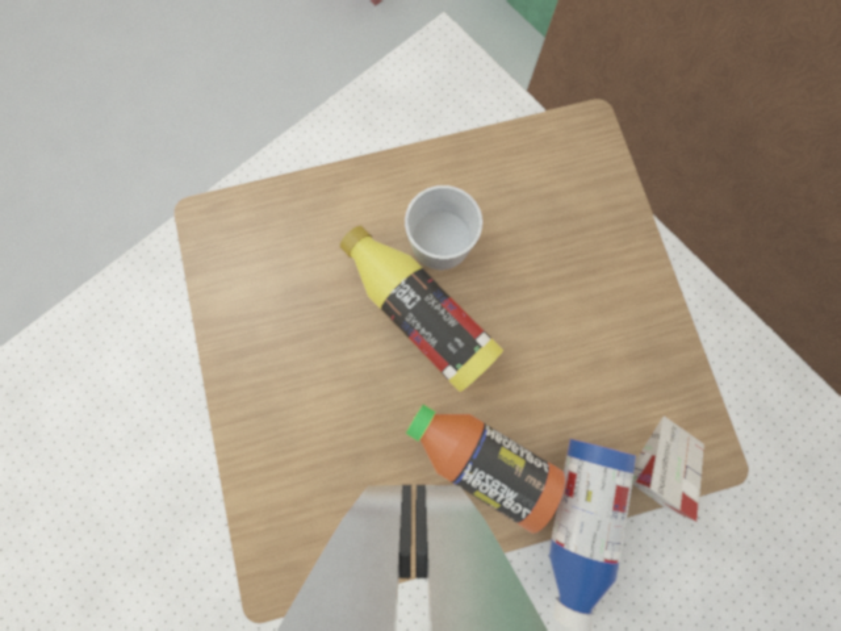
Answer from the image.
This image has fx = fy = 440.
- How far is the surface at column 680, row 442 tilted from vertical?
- About 56 deg
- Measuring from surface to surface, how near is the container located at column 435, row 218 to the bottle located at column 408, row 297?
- About 0.7 centimeters
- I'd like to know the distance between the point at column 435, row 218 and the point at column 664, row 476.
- About 31.1 centimeters
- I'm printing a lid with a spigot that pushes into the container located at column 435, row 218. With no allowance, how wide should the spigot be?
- About 6.5 centimeters
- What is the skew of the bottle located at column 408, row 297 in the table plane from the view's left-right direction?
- About 46 deg
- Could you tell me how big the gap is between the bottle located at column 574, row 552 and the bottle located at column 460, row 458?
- About 0.4 centimeters
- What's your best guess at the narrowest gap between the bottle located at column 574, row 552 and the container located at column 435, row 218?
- About 18.9 centimeters
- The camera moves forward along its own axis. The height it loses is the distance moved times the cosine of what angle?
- About 10 deg
